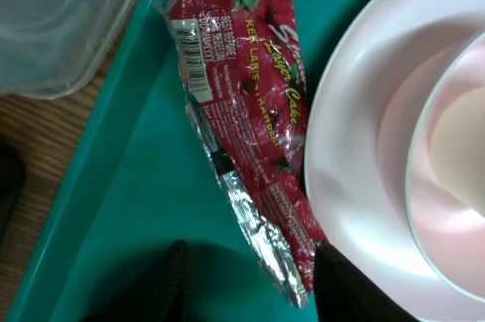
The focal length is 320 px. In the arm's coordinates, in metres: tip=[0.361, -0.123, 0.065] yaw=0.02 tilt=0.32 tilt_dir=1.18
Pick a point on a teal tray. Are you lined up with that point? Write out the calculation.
Teal tray: at (139, 201)
Going straight down, the gripper lands at: (241, 214)
Gap right in the picture ≈ -0.047 m
Gap up in the picture ≈ -0.006 m (measured parallel to the ground, though from here the point appears above the landing spot)
Picture right, in the arm's axes = (cos(yaw), sin(yaw)) = (cos(0.02), sin(0.02)) = (1.000, 0.020)
Picture up, in the arm's axes = (-sin(yaw), cos(yaw)) = (-0.020, 1.000)
Move = gap right * picture right + gap up * picture up = -0.047 * (1.000, 0.020) + (-0.006) * (-0.020, 1.000) = (-0.047, -0.007) m
New position = tip + move = (0.361, -0.123) + (-0.047, -0.007) = (0.314, -0.130) m
Length of the move = sqrt((-0.047)^2 + (-0.007)^2) = 0.048 m
Lined up (within 0.02 m)? 0.048 >= 0.02, so no
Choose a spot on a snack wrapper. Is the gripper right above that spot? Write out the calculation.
Snack wrapper: at (232, 28)
Going straight down, the gripper lands at: (241, 214)
Gap right in the picture ≈ -0.003 m
Gap up in the picture ≈ 0.074 m
Picture right, in the arm's axes = (cos(yaw), sin(yaw)) = (cos(0.02), sin(0.02)) = (1.000, 0.020)
Picture up, in the arm's axes = (-sin(yaw), cos(yaw)) = (-0.020, 1.000)
Move = gap right * picture right + gap up * picture up = -0.003 * (1.000, 0.020) + 0.074 * (-0.020, 1.000) = (-0.004, 0.074) m
New position = tip + move = (0.361, -0.123) + (-0.004, 0.074) = (0.357, -0.049) m
Length of the move = sqrt((-0.004)^2 + 0.074^2) = 0.074 m
Lined up (within 0.02 m)? 0.074 >= 0.02, so no
